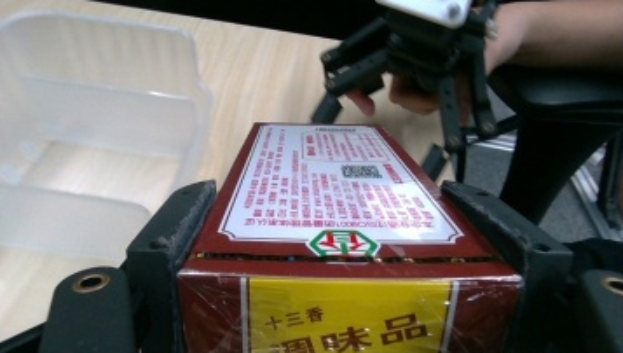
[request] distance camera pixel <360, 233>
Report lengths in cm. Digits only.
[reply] 8.3
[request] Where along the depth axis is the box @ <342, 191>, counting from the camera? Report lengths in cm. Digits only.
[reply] 10.9
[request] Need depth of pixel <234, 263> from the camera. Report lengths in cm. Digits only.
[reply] 7.1
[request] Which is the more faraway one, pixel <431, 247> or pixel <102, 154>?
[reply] pixel <102, 154>
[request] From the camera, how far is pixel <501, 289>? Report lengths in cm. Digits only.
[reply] 7.0
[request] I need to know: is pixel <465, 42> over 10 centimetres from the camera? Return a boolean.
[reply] True
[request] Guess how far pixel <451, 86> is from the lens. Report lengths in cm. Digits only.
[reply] 26.0
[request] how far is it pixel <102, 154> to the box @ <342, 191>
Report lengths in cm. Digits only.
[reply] 26.3
